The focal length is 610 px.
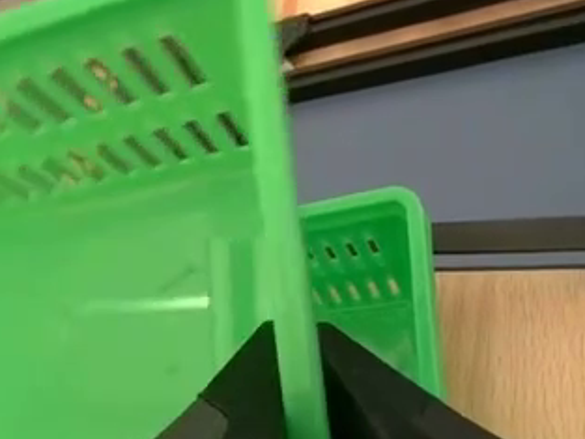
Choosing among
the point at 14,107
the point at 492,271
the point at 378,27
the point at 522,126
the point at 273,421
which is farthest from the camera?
the point at 378,27

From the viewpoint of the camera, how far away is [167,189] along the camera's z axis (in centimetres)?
18.0

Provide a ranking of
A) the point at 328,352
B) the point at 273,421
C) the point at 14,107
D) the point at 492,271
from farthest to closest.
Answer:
the point at 492,271, the point at 14,107, the point at 328,352, the point at 273,421

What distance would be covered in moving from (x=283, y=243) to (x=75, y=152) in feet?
0.331

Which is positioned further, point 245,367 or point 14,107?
point 14,107

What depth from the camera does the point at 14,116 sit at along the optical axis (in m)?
0.146

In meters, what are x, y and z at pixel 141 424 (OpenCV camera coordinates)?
(-0.043, 0.059, 0.167)

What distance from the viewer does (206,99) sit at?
145mm

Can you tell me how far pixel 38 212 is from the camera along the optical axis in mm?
189

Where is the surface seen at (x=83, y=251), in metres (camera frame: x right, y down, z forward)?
(-0.065, 0.010, 0.184)

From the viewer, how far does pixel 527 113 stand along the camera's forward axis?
1.349 feet

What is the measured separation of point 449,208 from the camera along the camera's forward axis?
1.319 feet

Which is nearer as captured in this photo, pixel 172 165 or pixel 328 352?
pixel 328 352

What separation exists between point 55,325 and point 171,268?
0.043 meters

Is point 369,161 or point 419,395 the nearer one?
point 419,395

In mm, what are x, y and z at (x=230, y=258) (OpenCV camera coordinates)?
(-18, 11, 170)

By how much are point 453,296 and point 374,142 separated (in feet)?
0.806

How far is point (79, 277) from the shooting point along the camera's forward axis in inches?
7.18

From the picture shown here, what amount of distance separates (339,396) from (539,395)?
136 millimetres

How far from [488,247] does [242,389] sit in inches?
5.19

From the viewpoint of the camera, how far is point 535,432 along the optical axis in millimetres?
189

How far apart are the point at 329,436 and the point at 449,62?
0.406 metres

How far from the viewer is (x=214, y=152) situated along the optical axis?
0.559ft
